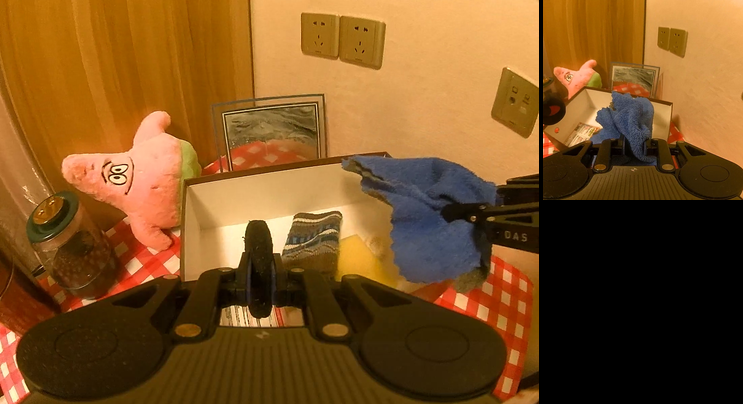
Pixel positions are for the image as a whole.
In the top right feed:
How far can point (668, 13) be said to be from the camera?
13.00 inches

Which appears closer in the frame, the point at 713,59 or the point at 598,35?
the point at 713,59

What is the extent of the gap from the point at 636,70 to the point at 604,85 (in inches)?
9.55

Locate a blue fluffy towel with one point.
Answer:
(629, 114)

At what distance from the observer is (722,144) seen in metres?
0.231

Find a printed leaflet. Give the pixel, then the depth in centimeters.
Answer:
[581,132], 36.9 centimeters

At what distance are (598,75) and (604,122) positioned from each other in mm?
396

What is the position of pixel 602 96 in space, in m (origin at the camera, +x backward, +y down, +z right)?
(-0.417, -0.014, -0.152)

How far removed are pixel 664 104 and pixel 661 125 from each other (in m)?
0.097

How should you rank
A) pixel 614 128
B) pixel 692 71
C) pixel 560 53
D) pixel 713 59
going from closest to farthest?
pixel 614 128, pixel 713 59, pixel 692 71, pixel 560 53

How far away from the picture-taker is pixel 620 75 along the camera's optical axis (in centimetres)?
48.4

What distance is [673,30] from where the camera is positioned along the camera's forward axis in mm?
333

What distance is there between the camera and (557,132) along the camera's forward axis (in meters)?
0.298

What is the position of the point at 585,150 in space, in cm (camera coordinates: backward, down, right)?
(-6.9, 3.6, -4.1)

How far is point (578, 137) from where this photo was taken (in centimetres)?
35.0

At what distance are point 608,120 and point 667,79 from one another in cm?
35.3

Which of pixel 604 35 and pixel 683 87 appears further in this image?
pixel 604 35

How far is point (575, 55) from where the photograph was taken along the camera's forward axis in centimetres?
45.3

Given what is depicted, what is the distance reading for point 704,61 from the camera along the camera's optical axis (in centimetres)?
26.2
